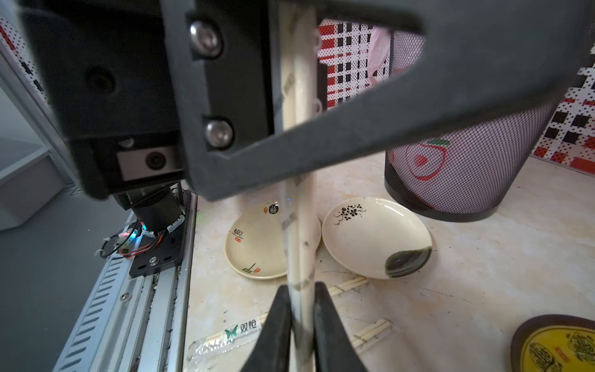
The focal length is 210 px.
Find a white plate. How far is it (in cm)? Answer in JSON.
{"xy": [376, 238], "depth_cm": 32.2}
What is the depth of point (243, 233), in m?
0.350
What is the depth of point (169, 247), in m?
0.335
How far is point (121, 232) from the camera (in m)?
0.389
